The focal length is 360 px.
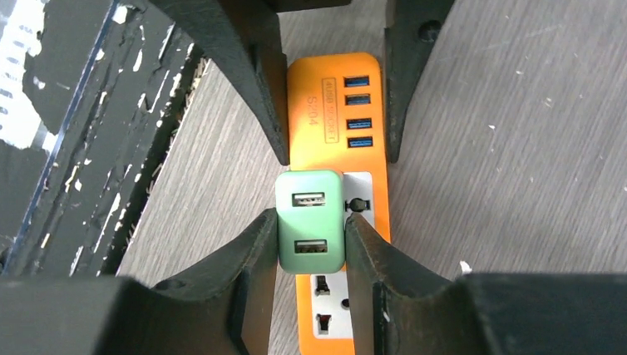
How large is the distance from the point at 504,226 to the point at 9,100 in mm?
319

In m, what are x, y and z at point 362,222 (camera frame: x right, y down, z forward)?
(0.018, 0.016, 0.128)

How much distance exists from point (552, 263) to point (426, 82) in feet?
0.404

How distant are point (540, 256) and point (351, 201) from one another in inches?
4.47

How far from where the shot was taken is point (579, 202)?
0.196 meters

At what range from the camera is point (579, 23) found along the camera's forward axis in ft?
0.651

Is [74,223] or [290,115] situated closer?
[290,115]

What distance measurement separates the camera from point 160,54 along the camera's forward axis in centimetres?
22.7

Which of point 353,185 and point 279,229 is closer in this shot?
point 279,229

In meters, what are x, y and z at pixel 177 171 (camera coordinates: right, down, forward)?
(-0.084, -0.004, 0.224)

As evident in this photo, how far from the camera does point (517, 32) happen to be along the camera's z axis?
20.2 centimetres

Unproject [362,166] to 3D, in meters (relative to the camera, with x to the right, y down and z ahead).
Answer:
(0.025, -0.005, 0.179)

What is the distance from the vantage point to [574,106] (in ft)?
0.648

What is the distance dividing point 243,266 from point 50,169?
0.697 feet

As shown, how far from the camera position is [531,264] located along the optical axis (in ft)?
0.649

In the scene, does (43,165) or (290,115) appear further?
(43,165)

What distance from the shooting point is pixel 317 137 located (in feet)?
0.598

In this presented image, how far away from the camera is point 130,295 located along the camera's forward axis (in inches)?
1.51

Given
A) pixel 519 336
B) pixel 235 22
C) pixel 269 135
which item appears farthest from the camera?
pixel 269 135

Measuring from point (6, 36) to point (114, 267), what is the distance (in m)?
0.169

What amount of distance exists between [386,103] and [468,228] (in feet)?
0.310

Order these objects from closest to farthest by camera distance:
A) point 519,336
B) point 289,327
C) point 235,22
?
point 519,336
point 235,22
point 289,327

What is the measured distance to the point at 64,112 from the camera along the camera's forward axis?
23.1cm
